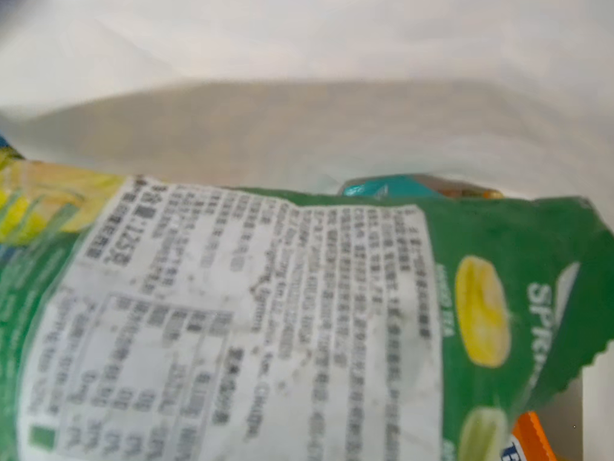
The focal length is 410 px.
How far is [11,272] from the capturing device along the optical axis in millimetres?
67

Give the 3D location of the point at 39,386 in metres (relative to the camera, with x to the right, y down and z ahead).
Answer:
(-0.037, 0.020, 0.060)

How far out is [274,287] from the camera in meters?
0.066

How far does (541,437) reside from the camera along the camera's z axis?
0.591 ft

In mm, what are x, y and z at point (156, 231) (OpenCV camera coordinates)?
(-26, 0, 72)

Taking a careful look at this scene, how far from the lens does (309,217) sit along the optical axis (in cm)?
7.6

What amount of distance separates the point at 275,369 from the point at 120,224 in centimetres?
3.6

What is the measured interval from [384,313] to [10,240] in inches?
2.44

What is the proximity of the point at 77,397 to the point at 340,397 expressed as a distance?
3.6cm

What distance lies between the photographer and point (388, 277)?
0.067 m

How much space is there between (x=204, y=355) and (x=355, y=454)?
0.079 ft

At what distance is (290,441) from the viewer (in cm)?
5.4

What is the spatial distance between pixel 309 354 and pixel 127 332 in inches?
1.04

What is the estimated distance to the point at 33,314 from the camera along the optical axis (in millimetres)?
63

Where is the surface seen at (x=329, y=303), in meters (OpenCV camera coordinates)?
(0.004, 0.011, 0.065)

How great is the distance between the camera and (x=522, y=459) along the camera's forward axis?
180 mm

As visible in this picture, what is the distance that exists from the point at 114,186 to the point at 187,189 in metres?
0.013

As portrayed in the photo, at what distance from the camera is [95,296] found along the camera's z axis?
0.064 meters
